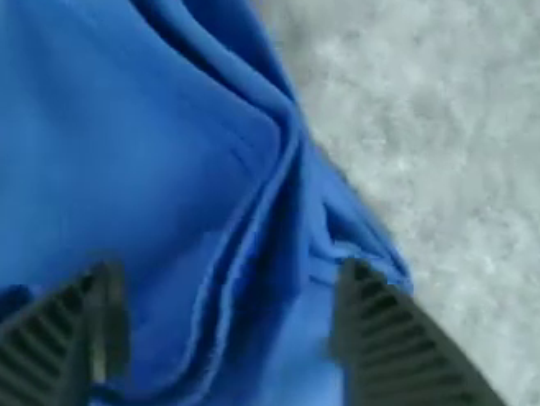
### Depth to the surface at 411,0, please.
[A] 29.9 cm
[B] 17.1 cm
B

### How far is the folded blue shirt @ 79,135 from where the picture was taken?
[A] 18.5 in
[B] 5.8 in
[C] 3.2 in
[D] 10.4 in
B

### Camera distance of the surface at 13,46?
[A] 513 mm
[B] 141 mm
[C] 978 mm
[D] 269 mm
B

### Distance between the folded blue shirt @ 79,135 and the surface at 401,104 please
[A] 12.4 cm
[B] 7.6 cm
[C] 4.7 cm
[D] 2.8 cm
B

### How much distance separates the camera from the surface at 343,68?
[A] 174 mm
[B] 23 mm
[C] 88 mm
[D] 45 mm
A

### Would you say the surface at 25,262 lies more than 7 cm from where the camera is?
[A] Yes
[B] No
A

